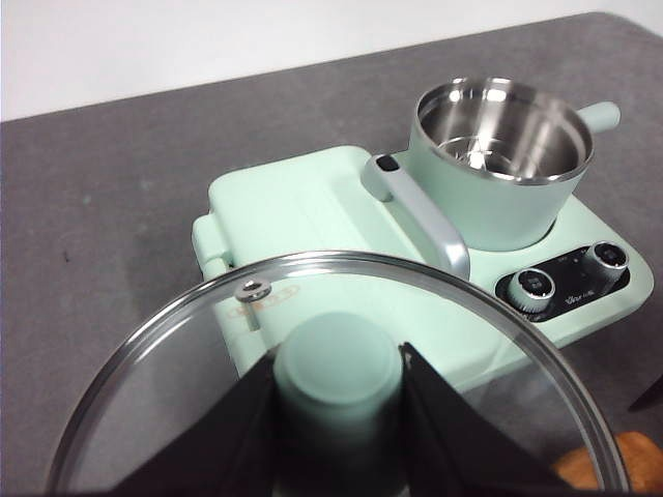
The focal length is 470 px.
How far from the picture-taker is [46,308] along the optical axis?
43.3 cm

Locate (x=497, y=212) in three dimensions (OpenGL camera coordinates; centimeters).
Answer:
(13.2, 3.0, -39.4)

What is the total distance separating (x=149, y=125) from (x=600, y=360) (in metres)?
0.588

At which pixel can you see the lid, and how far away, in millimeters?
(188, 353), 166 millimeters

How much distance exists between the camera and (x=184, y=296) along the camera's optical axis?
0.176 metres

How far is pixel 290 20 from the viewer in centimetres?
69.8

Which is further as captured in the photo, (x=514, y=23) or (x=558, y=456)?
(x=514, y=23)

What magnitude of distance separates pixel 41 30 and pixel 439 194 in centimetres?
52.1

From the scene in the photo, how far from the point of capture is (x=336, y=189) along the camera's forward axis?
16.95 inches

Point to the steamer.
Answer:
(505, 167)

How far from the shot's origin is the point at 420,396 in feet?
0.300

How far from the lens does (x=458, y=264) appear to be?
1.104 ft

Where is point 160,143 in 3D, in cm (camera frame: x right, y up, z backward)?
(-22.9, 13.5, -60.3)

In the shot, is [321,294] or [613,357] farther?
[613,357]

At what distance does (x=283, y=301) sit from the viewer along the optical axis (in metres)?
0.182

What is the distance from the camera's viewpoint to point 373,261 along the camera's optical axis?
19.4 cm

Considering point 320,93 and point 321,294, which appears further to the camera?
point 320,93

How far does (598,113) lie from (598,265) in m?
0.173

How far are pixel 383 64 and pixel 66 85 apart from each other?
18.23 inches
